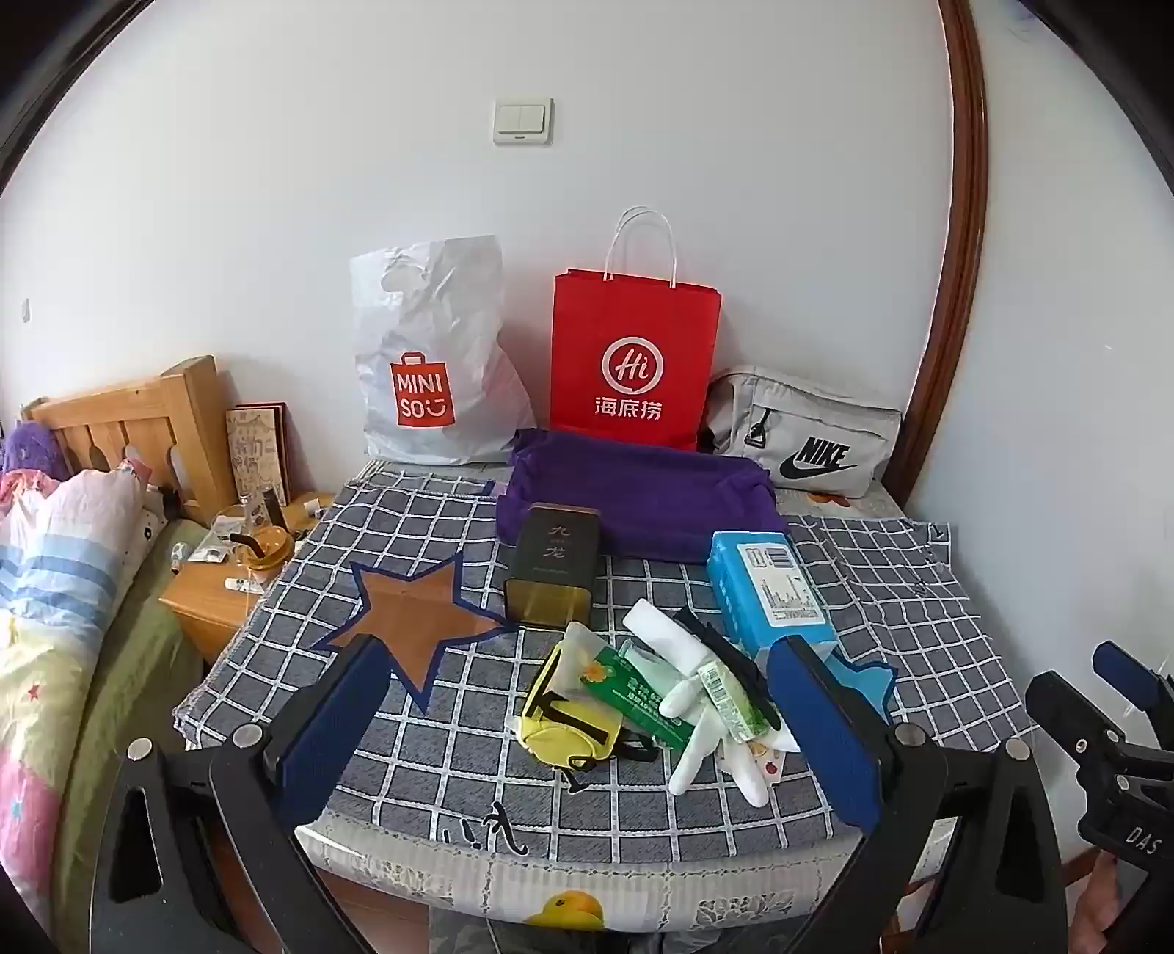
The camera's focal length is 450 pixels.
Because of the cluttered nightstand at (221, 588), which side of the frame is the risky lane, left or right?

Left.

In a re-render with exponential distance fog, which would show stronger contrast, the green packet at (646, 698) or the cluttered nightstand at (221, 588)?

The green packet.

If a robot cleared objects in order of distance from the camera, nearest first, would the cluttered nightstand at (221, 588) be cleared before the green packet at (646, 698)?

No.

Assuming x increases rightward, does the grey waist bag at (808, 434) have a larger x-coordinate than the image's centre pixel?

Yes.

